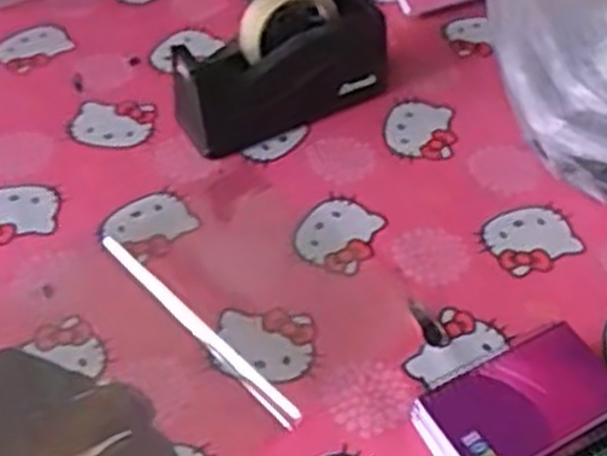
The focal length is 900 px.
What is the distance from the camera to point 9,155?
3.012 ft

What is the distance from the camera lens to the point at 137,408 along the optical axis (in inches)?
27.11

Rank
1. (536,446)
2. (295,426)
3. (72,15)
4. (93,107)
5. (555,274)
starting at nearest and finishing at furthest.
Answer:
1. (536,446)
2. (295,426)
3. (555,274)
4. (93,107)
5. (72,15)

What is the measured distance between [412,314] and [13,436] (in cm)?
31.7

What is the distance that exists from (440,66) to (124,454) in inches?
21.50

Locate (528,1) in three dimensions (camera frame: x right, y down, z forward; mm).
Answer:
(224, -224, 889)

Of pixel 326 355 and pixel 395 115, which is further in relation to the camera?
pixel 395 115

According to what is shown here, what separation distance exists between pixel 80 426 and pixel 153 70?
0.457 meters

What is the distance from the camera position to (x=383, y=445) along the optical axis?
653 mm

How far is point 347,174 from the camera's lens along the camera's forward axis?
0.862 m

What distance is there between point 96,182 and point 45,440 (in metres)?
0.286

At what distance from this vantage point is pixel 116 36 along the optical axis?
105.4 centimetres

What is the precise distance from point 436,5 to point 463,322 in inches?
18.63

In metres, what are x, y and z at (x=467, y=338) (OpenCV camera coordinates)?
(0.132, 0.088, 0.712)

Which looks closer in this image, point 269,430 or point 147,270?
point 269,430

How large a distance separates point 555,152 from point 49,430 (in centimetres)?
49.2

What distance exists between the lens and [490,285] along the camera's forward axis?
2.468 feet

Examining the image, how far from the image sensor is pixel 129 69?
1.009 meters

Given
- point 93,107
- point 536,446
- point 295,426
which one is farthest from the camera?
point 93,107

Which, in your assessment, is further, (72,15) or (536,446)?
(72,15)

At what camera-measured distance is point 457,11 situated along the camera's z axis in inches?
41.24

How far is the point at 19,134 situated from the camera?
3.077 ft

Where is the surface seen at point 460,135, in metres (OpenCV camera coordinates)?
(0.157, -0.091, 0.891)
